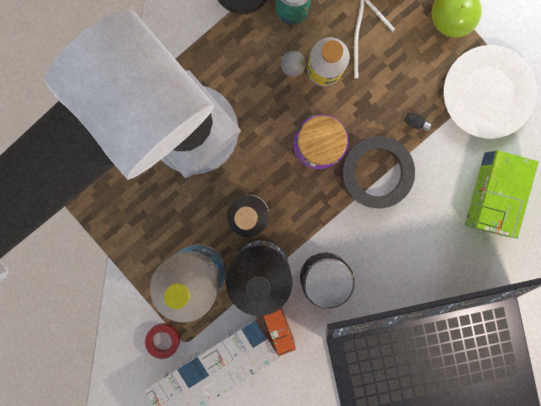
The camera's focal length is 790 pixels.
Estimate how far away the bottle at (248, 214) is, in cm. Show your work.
Real size ≈ 5.7 cm
Endpoints: (248, 195), (248, 236)
Apparent size = 236 − 195 = 41 px
Depth = focal length × real size ÷ apparent size = 790 × 5.7 ÷ 41 = 109.8 cm
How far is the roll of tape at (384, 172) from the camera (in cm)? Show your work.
Real size ≈ 11.5 cm
Endpoints: (341, 172), (414, 172)
Apparent size = 414 − 341 = 73 px
Depth = focal length × real size ÷ apparent size = 790 × 11.5 ÷ 73 = 124.5 cm
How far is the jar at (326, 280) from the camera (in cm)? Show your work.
Real size ≈ 8.6 cm
Endpoints: (306, 260), (346, 300)
Apparent size = √((346 − 306)² + (300 − 260)²) = 57 px
Depth = focal length × real size ÷ apparent size = 790 × 8.6 ÷ 57 = 119.2 cm
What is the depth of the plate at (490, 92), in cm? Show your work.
Real size ≈ 14.6 cm
Endpoints: (490, 46), (490, 138)
Apparent size = 138 − 46 = 92 px
Depth = focal length × real size ÷ apparent size = 790 × 14.6 ÷ 92 = 125.4 cm
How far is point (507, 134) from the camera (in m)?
1.250
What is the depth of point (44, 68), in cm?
205.1
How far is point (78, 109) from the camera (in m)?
0.704
